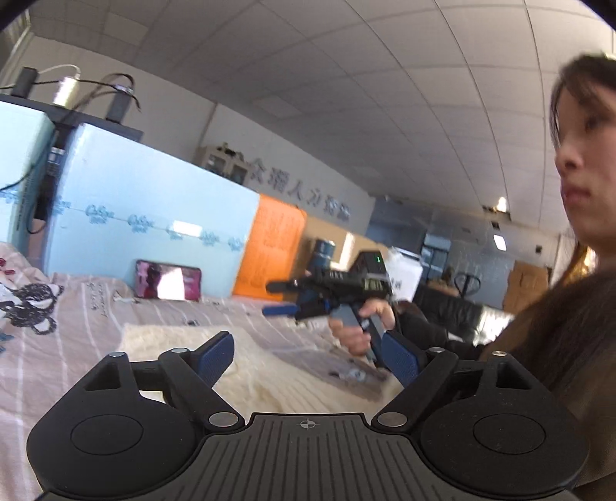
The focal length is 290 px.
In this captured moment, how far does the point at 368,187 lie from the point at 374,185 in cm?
29.7

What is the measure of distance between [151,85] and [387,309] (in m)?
4.389

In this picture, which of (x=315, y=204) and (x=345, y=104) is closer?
(x=345, y=104)

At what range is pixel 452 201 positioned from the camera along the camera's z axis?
4.927 m

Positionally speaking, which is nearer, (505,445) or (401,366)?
(505,445)

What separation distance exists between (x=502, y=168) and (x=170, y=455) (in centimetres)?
400.1

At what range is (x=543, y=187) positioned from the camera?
275.0cm

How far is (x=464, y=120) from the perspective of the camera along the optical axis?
2.384 meters

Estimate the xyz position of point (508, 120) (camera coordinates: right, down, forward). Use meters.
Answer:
(1.862, -1.354, 1.985)

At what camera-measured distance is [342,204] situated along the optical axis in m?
5.942

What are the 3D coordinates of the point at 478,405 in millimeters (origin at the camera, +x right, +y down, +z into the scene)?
(44, 37, 59)

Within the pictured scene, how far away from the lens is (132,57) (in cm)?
249.7

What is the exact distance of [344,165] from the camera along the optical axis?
5201 millimetres

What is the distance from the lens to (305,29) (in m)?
1.817

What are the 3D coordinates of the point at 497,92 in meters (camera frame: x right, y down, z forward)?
(1.574, -1.435, 1.710)

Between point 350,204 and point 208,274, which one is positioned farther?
point 350,204

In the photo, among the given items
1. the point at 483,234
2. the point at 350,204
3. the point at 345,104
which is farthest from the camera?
the point at 350,204

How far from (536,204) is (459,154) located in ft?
5.208

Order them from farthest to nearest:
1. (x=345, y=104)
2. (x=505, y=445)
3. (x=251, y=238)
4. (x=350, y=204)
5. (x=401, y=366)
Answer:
(x=350, y=204) > (x=345, y=104) > (x=251, y=238) > (x=401, y=366) > (x=505, y=445)

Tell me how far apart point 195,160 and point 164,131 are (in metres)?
0.650

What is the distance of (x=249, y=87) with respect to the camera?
3.114m

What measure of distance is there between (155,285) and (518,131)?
3131 millimetres

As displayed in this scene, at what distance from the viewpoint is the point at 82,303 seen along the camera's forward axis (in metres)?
0.310
